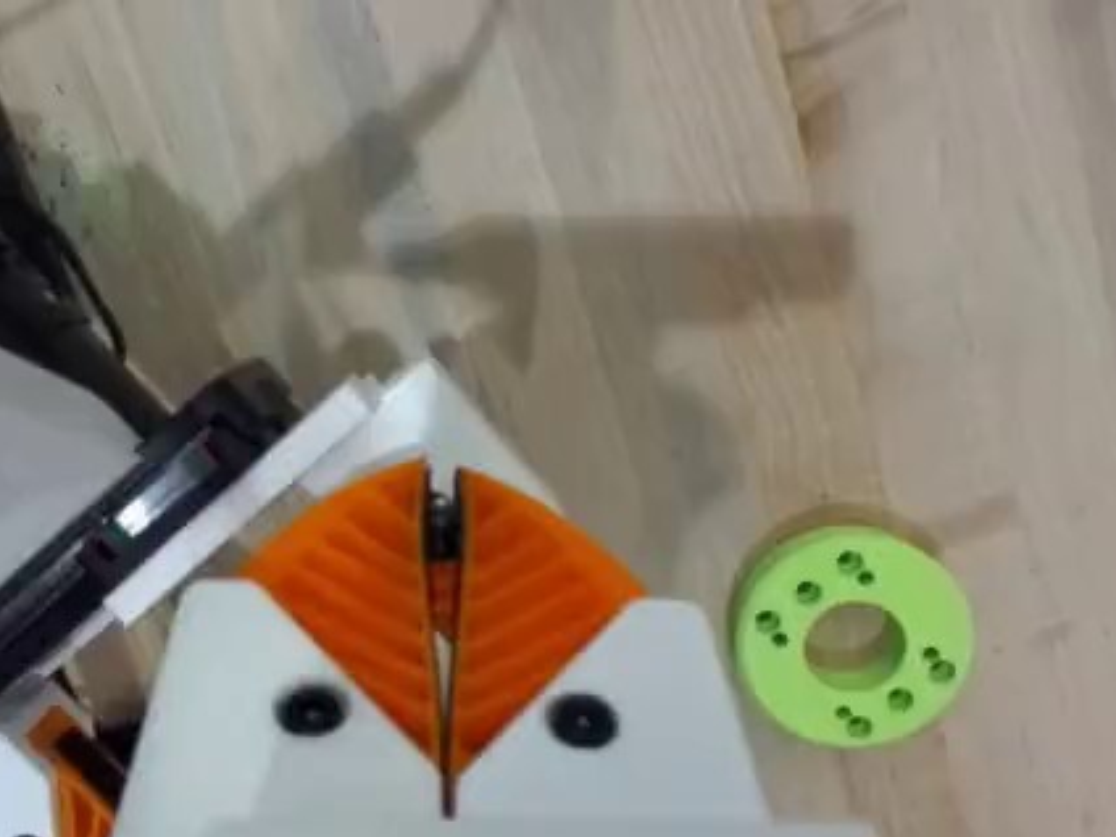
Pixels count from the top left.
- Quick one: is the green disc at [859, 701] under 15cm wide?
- yep
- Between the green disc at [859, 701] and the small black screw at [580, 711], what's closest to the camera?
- The small black screw, by the look of it.
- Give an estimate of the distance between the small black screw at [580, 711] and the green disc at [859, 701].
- It comes to 30cm.
